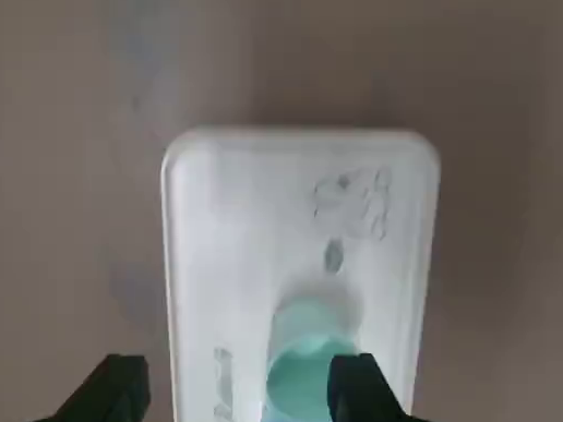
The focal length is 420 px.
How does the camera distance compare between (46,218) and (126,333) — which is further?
(126,333)

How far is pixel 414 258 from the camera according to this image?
0.367 metres

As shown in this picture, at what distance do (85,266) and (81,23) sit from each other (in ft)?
0.613

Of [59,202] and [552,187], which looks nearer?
[59,202]

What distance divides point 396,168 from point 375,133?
0.034 meters

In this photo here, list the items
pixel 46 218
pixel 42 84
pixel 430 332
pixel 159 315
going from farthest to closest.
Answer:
pixel 430 332 → pixel 159 315 → pixel 46 218 → pixel 42 84

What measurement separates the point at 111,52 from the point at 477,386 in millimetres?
435

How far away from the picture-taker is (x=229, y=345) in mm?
369

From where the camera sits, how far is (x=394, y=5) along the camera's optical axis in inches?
12.76

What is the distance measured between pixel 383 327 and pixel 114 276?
0.240 meters

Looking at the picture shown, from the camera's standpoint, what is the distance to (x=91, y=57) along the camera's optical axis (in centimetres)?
31.1

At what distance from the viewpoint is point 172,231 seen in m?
0.341

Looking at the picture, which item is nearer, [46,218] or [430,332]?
[46,218]

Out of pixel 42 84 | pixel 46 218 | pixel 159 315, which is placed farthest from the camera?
pixel 159 315

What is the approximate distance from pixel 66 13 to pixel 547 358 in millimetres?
509

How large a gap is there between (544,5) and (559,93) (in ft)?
0.222

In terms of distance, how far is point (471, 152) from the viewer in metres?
0.353

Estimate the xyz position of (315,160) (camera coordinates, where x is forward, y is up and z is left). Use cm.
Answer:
(34.2, 4.0, -2.7)

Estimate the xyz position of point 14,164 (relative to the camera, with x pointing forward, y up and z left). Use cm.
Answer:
(32.1, 3.6, 20.7)

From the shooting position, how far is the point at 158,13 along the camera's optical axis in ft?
1.015

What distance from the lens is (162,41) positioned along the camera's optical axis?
1.029 feet

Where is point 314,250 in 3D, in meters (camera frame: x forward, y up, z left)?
(0.358, -0.034, -0.028)

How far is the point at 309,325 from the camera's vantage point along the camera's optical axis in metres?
0.353
